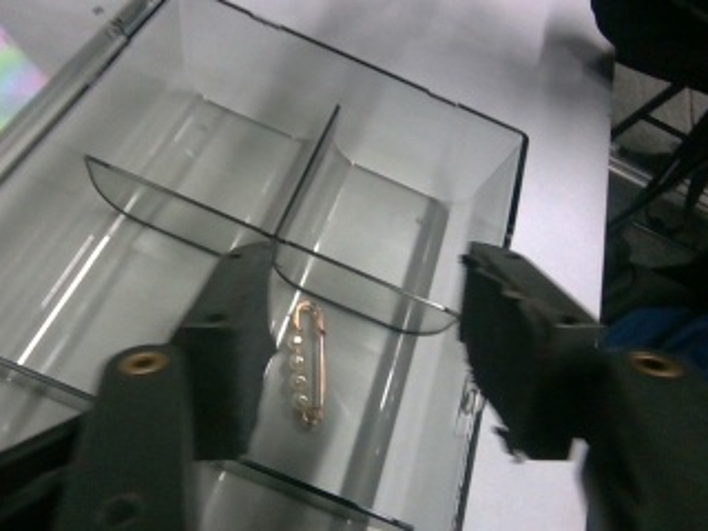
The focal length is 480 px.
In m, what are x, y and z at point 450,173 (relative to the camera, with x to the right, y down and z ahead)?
(0.036, -0.035, 0.185)

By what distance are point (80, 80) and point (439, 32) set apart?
18.3cm

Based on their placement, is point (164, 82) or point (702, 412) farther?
point (164, 82)

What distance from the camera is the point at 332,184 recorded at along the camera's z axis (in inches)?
7.25

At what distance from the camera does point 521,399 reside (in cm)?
8.1

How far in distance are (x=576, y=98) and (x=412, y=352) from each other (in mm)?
172

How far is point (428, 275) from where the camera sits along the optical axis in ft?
0.58

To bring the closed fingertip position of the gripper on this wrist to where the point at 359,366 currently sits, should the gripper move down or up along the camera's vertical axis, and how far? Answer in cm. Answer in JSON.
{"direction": "down", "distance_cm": 2.5}

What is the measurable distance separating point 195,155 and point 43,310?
0.242ft

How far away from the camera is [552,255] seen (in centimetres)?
19.9

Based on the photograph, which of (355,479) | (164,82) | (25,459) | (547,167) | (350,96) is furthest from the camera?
(547,167)

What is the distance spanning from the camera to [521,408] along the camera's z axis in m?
0.08

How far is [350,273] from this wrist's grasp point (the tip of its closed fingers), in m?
0.03

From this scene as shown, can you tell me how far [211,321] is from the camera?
0.07 meters

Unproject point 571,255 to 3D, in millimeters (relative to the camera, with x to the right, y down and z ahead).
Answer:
(88, -4, 202)

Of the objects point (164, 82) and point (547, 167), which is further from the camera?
point (547, 167)

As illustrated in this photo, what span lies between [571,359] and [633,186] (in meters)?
1.18

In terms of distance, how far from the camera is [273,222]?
17.0cm

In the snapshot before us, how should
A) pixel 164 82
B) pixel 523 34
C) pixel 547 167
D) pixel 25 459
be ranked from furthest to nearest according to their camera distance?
pixel 523 34 → pixel 547 167 → pixel 164 82 → pixel 25 459

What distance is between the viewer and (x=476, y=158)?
0.560 ft

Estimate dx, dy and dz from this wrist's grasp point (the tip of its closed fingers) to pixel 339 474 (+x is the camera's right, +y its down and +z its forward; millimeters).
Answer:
(-6, 52, 23)

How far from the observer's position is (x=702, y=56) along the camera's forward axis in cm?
23.4

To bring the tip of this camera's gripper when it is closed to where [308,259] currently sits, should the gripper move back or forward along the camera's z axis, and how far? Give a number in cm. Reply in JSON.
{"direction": "forward", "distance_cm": 3.4}

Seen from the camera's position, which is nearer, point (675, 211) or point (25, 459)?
point (25, 459)

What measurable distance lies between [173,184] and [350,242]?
6.6 cm

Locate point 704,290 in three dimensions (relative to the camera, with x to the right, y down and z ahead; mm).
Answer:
(221, 16, 316)

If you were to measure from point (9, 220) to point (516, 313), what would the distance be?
0.15 m
